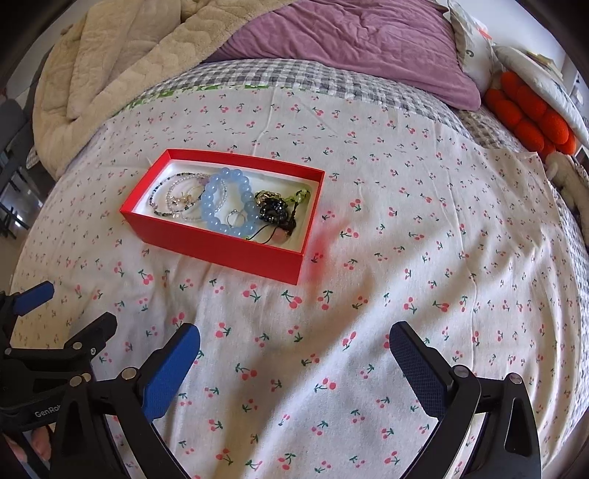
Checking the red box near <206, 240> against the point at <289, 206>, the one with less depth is the red box near <206, 240>.
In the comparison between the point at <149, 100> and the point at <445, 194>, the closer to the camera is the point at <445, 194>.
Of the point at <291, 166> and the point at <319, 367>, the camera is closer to the point at <319, 367>.
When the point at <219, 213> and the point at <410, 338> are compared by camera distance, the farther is the point at <219, 213>.
